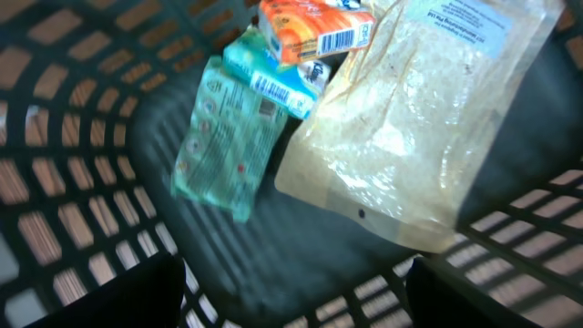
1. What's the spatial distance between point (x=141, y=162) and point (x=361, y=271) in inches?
The Euclidean distance from point (x=141, y=162) to point (x=361, y=271) measures 8.4 inches.
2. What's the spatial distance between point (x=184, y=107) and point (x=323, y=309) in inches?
The Euclidean distance from point (x=184, y=107) to point (x=323, y=309) measures 8.3 inches.
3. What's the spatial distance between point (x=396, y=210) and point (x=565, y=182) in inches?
The Euclidean distance from point (x=396, y=210) to point (x=565, y=182) measures 5.0 inches.
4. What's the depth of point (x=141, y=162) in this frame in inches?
By my estimate, point (x=141, y=162) is 10.2 inches from the camera.
